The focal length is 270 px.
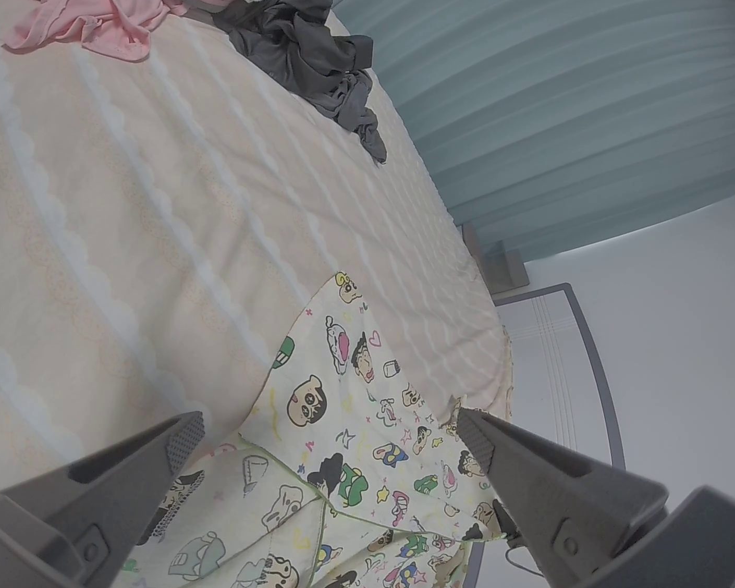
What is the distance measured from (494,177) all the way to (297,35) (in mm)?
1284

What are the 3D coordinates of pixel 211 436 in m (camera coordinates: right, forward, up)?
(-0.106, 0.158, -0.103)

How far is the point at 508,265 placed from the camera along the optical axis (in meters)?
1.432

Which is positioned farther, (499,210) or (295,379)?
(499,210)

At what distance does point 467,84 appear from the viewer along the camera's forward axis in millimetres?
1015

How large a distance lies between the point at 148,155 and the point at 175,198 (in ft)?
0.144

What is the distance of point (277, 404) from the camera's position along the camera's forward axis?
0.211 m

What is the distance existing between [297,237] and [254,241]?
0.202 ft

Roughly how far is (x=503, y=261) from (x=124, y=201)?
1.668 meters

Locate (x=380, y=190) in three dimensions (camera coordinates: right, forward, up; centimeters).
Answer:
(3.1, 54.0, 21.4)

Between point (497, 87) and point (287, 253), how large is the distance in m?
1.342

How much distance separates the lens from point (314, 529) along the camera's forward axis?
20.6 centimetres

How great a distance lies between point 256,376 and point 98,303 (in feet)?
0.425

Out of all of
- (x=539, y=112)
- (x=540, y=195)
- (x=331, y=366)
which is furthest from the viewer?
(x=540, y=195)

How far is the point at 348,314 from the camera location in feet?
1.061

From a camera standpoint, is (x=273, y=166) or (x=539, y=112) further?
(x=539, y=112)

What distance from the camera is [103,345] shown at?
0.113m

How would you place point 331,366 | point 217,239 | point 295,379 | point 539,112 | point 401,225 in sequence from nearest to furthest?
point 217,239, point 295,379, point 331,366, point 401,225, point 539,112

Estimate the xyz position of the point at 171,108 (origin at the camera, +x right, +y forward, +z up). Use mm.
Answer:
(-177, 176, 174)

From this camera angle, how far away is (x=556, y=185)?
4.081 ft

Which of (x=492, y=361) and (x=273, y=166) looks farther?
(x=492, y=361)

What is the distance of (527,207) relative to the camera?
1396mm

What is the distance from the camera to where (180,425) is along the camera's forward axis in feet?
0.242
